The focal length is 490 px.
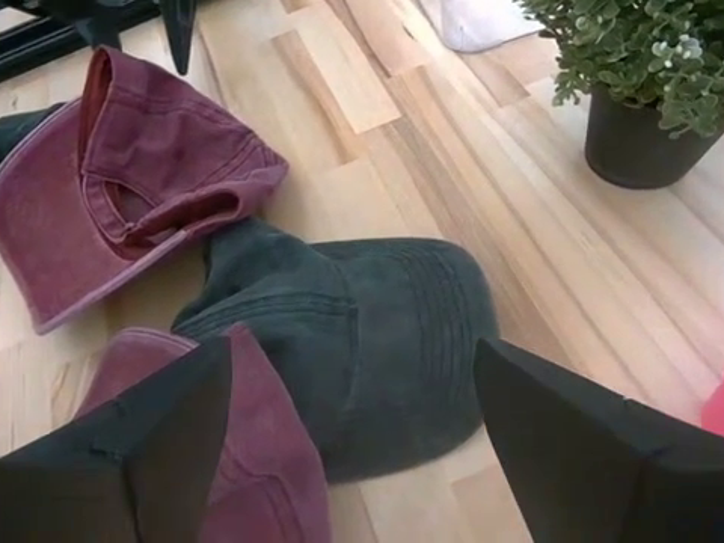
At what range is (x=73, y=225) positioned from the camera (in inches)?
13.49

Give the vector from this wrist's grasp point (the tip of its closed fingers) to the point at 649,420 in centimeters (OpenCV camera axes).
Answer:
(4.1, 0.2, -3.7)

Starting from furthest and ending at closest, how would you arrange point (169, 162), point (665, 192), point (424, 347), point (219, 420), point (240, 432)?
point (169, 162), point (665, 192), point (424, 347), point (240, 432), point (219, 420)

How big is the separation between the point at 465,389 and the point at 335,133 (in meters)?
0.247

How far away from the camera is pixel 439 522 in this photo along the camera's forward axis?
10.13 inches

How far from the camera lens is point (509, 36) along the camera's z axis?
440 millimetres

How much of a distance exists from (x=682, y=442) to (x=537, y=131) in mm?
353

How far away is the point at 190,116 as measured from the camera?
381 mm

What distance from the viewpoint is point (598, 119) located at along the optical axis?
0.322 metres

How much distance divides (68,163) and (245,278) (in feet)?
0.581

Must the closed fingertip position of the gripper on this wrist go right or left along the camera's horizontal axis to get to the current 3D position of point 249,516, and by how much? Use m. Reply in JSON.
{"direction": "left", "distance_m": 0.054}

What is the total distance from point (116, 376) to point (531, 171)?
316mm

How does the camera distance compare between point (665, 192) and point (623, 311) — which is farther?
point (665, 192)

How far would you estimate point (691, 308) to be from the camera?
0.982 feet

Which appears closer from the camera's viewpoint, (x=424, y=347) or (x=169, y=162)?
(x=424, y=347)

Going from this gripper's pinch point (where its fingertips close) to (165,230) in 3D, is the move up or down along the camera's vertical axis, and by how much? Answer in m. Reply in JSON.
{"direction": "up", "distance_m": 0.047}

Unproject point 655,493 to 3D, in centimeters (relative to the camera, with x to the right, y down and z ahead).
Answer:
(3.5, 2.7, 6.2)

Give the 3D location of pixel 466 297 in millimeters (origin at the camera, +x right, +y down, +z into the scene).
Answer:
(56, 14, 274)

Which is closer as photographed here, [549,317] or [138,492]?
[138,492]

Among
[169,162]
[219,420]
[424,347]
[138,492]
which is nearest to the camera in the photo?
[138,492]

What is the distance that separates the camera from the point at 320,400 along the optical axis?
0.251m

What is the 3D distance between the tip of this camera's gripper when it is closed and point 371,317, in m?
0.164

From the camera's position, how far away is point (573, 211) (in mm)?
344

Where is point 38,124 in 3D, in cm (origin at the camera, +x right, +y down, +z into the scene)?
(-24.3, -11.1, 34.3)

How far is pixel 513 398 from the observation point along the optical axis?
0.304 feet

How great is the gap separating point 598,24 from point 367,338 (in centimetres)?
18.0

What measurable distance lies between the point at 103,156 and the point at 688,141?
0.381m
